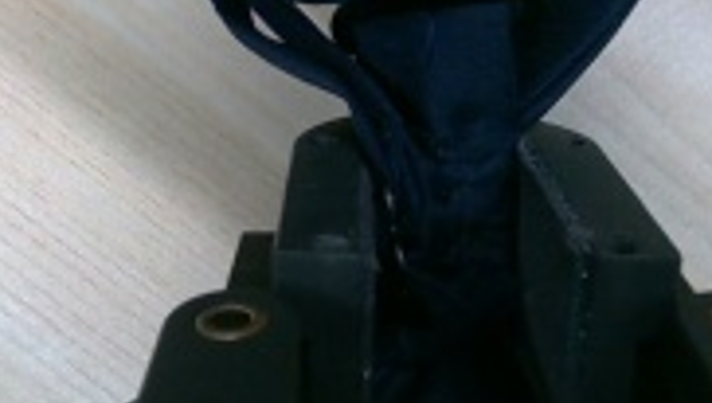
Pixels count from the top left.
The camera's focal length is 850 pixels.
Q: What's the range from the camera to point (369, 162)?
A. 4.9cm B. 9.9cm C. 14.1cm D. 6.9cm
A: B
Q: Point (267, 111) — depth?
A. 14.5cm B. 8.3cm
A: A
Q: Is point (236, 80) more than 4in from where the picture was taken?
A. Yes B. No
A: A
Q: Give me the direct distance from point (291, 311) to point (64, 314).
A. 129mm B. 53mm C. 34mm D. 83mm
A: D
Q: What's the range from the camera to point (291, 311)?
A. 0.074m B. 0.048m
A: A
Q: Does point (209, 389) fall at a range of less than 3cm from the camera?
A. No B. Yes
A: A
